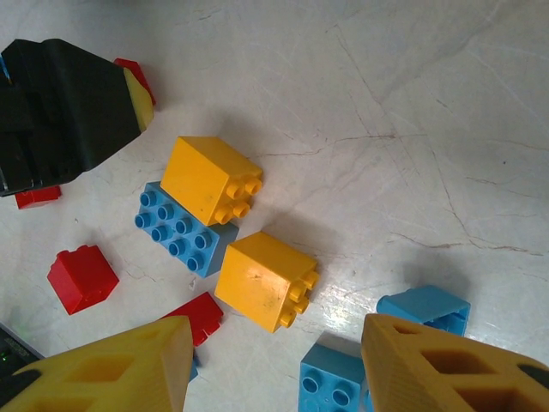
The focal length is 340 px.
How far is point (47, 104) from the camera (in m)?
0.152
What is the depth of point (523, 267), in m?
0.134
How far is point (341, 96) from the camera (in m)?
0.160
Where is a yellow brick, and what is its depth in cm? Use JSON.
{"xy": [266, 279], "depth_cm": 16.1}
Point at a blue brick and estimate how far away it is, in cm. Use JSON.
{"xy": [182, 227], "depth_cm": 20.0}
